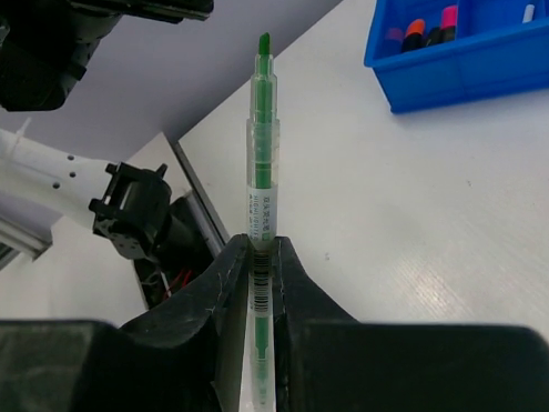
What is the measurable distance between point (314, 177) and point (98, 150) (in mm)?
414

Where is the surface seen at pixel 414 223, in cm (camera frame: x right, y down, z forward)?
(13.8, 1.7, 43.0)

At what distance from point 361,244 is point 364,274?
0.113ft

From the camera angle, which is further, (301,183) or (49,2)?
(301,183)

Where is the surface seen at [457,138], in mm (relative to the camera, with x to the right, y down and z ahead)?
(195, -72, 458)

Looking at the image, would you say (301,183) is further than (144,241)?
Yes

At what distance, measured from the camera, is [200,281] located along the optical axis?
0.333 ft

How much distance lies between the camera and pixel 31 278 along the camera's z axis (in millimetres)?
742

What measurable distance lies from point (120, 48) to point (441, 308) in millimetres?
586

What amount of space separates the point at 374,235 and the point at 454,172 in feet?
0.338

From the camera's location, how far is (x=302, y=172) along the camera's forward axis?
0.549 metres

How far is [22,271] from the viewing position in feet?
2.525

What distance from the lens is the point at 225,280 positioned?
0.102 m

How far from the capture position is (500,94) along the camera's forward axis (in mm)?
456

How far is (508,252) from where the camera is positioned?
1.211 feet

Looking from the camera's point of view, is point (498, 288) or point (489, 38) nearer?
point (498, 288)

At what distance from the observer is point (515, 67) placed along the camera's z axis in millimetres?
422

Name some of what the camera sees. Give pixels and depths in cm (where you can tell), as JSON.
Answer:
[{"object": "barcode", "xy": [262, 261]}, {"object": "white label", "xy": [263, 211], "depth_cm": 13.6}, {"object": "green pen", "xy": [263, 183], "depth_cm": 13.3}]
